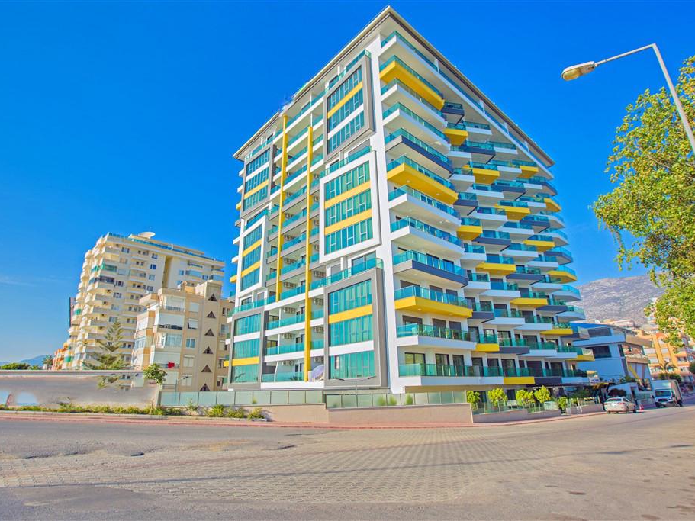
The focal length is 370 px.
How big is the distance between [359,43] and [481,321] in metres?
33.3

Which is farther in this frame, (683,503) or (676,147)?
(676,147)

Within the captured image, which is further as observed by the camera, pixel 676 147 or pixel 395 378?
pixel 395 378

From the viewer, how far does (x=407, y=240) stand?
33.3 metres

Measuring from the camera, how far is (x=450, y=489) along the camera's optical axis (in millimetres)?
7672

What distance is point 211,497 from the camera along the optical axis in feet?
22.6

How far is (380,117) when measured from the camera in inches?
1451

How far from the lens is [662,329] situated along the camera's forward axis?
1978 cm

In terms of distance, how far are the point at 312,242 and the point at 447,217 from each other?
14.6 m

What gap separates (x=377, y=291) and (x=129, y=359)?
61791mm

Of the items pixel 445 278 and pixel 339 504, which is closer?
pixel 339 504

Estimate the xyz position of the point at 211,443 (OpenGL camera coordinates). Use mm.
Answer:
(-5457, -7344, -14813)

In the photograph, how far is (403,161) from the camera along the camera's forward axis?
3438 centimetres

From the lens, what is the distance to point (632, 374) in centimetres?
6559

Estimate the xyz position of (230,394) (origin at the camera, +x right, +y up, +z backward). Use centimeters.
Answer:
(-908, -1036, -2853)

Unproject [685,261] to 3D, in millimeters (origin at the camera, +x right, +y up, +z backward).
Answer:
(15313, -28, -17249)

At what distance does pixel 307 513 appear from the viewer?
19.6 ft

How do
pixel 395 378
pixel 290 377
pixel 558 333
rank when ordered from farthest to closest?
1. pixel 558 333
2. pixel 290 377
3. pixel 395 378

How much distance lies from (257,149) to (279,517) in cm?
5904

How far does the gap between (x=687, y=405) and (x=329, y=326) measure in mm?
43792

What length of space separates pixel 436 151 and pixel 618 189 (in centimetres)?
2412

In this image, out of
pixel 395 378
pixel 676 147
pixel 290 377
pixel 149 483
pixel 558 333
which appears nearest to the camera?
pixel 149 483

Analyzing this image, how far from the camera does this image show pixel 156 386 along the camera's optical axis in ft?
106
